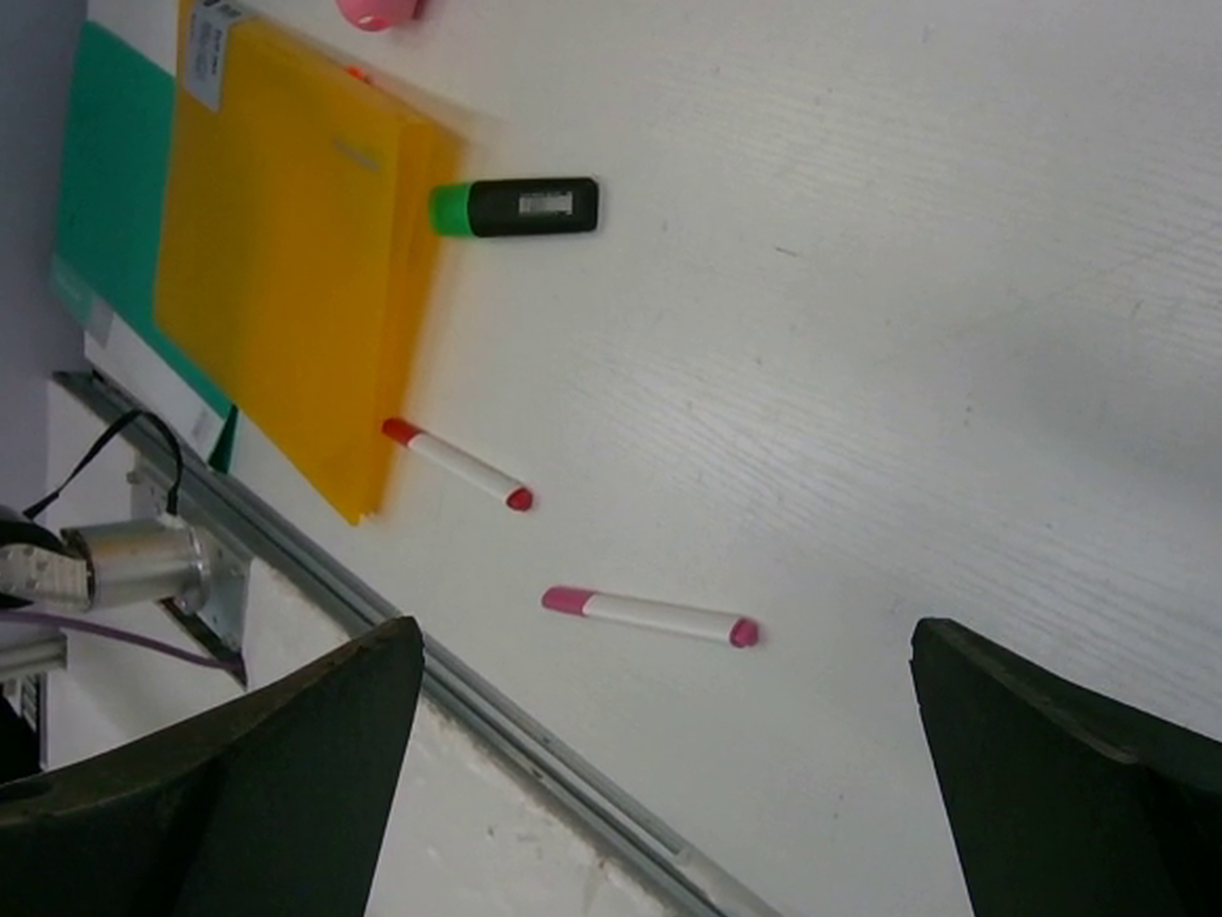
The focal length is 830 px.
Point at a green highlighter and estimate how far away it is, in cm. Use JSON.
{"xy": [493, 209], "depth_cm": 39.8}
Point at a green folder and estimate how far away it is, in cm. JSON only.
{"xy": [120, 116], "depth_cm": 64.0}
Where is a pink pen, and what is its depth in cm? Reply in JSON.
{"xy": [709, 625], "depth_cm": 36.6}
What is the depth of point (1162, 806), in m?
0.074
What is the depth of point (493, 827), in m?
0.477
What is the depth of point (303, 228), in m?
0.497
